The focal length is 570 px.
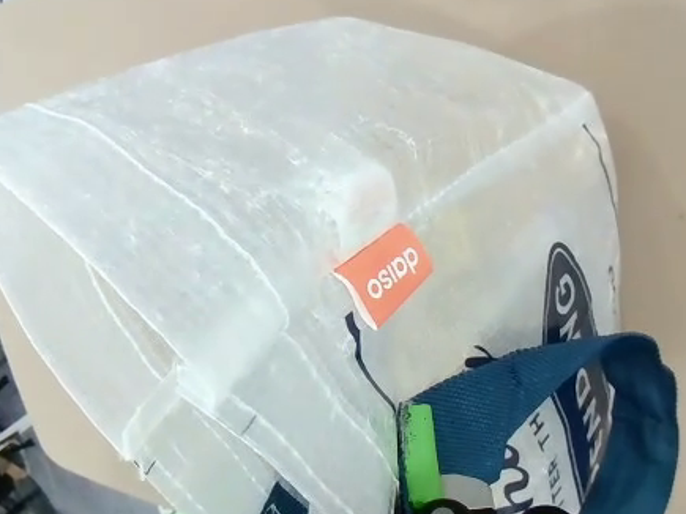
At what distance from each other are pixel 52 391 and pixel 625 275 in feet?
2.319

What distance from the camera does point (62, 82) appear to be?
516mm

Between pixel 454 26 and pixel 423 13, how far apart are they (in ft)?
0.074

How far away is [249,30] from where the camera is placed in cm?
40.6

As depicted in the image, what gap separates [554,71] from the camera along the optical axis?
32.0cm

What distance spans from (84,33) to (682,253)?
20.67 inches

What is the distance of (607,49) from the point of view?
0.301 metres

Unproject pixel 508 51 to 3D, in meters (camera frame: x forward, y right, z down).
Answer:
(0.330, 0.101, -0.128)

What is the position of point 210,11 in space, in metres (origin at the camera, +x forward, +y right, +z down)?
(0.416, -0.101, -0.193)

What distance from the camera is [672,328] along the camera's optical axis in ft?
1.064

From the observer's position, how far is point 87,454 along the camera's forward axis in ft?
2.338

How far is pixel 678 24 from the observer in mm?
276

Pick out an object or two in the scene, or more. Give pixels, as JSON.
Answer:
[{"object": "woven navy strap", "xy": [648, 417]}]

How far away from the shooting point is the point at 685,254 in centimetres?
31.0
